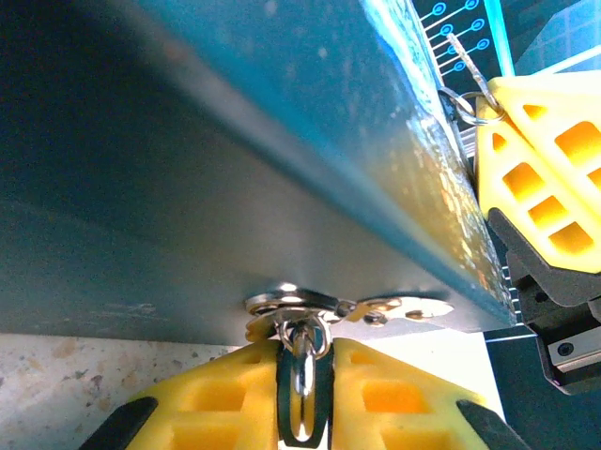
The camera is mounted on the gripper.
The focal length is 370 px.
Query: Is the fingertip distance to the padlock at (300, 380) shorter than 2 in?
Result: Yep
